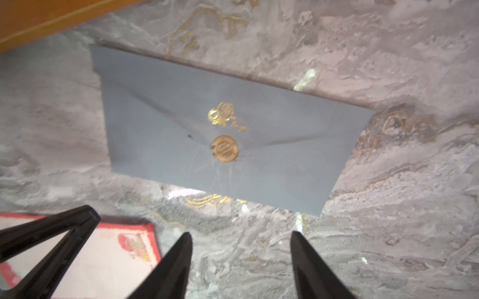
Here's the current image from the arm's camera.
For the fingers to point right at the envelope at (181, 103), the wrist-cam view says move up.
To aim the arm at the shiny gold seal at (224, 149), jog it 0.6 inches left and 0.7 inches up.
Seen from the wrist camera, the envelope at (181, 103) is offset from the fingertips by 2.0 inches left.
Counting only the direction the gripper points, the shiny gold seal at (224, 149) is ahead of the jaw tips by 2.9 inches.
The forward offset of the envelope at (181, 103) from the gripper's fingertips along the gripper's axis is 3.1 inches.
